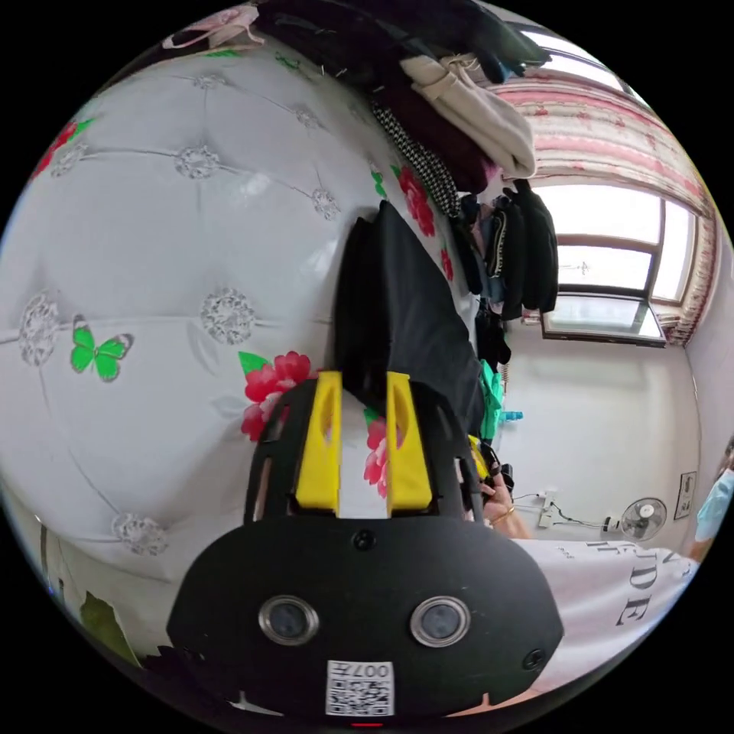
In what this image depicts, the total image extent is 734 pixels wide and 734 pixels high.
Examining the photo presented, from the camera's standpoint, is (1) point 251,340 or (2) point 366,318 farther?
(2) point 366,318

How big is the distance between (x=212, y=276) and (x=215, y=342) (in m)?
0.035

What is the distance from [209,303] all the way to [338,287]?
97mm

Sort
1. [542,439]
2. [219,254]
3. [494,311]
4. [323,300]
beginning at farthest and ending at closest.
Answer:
[542,439]
[494,311]
[323,300]
[219,254]

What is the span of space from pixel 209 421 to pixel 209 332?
45 millimetres

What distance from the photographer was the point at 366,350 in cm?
16.4

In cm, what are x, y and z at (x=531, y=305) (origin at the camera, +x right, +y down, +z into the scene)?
(38.9, -16.5, 41.2)

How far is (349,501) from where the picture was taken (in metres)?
0.172

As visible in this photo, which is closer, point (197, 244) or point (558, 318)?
point (197, 244)

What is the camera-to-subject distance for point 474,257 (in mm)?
439

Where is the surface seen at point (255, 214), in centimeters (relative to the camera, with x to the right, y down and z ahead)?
(-7.0, -9.8, 9.8)

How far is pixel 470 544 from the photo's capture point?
0.140 feet

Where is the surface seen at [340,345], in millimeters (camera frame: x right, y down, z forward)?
(-22, -21, 160)

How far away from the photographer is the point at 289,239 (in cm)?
12.1

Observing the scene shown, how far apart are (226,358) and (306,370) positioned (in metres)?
0.054

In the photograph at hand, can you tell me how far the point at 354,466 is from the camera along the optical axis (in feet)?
0.588

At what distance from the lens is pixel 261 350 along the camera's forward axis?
0.114 m

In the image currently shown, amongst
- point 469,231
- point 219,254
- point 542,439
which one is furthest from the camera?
point 542,439

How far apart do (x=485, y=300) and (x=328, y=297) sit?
2.174 ft

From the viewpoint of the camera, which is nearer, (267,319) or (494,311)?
(267,319)

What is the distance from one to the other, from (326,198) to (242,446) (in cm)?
19.3

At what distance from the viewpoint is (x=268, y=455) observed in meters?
0.073

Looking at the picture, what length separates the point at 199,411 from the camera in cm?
8.5
